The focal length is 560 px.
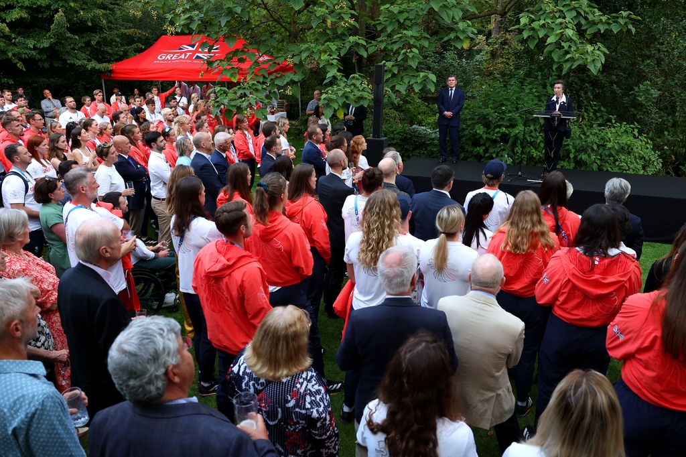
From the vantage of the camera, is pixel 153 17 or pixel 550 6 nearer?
pixel 550 6

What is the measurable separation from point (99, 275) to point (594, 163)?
9.87 meters

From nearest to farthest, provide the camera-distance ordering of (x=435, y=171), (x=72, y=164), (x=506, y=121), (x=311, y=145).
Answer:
(x=435, y=171) < (x=72, y=164) < (x=311, y=145) < (x=506, y=121)

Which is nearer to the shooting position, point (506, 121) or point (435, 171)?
point (435, 171)

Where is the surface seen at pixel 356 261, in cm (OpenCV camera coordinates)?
(10, 23, 388)

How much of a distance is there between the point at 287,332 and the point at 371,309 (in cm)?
57

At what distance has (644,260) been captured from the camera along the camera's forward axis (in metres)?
7.81

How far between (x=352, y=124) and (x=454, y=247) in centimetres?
836

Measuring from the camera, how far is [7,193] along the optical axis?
5461mm

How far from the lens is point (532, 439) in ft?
6.62

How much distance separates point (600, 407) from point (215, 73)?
14.1 meters

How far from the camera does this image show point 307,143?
7633mm

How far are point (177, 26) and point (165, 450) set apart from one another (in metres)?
10.0

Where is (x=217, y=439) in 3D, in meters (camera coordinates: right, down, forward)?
(-0.41, 0.68, 1.80)

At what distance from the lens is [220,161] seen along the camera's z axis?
7074 millimetres

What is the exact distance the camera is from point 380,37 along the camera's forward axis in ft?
34.4

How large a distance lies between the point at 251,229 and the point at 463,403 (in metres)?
1.67

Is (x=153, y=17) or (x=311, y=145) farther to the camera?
(x=153, y=17)

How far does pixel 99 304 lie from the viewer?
298 centimetres

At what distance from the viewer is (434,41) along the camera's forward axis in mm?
10250

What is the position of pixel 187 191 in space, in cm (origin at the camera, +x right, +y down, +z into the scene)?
(-115, -27, 413)

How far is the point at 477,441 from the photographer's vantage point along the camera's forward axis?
3934 mm

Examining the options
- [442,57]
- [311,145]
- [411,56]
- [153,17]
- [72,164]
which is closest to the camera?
[72,164]
